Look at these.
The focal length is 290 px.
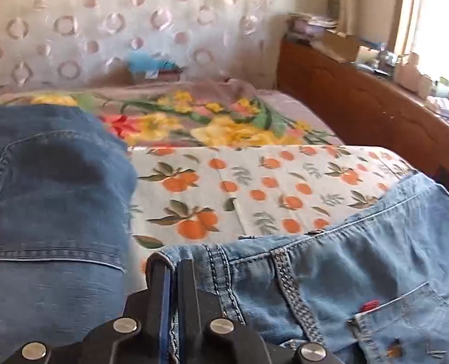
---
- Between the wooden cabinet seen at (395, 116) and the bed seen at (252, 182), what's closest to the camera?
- The bed
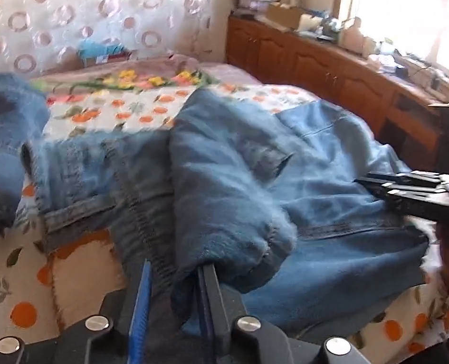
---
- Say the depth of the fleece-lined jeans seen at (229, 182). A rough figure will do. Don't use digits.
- Sixteen centimetres
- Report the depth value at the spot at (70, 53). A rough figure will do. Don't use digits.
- One hundred sixty-two centimetres
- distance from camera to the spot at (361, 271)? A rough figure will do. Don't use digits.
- Seventeen centimetres
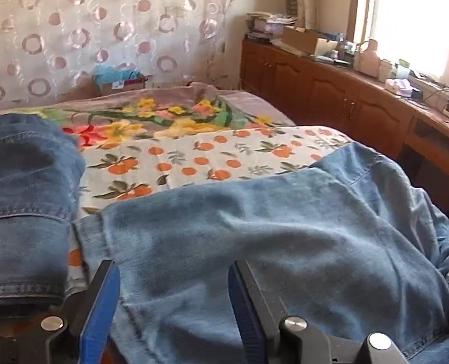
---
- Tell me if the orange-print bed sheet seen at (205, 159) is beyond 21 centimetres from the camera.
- Yes
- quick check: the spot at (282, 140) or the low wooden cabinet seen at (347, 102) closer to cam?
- The spot at (282, 140)
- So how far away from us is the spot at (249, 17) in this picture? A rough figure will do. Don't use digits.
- One hundred ninety-four centimetres
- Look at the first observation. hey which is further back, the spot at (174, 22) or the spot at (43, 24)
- The spot at (174, 22)
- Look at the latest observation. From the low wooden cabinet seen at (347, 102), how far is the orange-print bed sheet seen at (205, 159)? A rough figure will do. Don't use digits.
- One hundred thirty-five centimetres
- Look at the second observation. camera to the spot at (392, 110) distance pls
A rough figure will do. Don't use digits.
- One hundred nineteen centimetres
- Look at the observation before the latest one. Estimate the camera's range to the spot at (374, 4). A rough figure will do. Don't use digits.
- One hundred thirty-nine centimetres
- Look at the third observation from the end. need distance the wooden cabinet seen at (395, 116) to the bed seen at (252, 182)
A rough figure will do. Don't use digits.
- One hundred thirty-five centimetres
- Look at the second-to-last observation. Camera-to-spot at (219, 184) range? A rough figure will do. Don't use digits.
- Sixteen centimetres
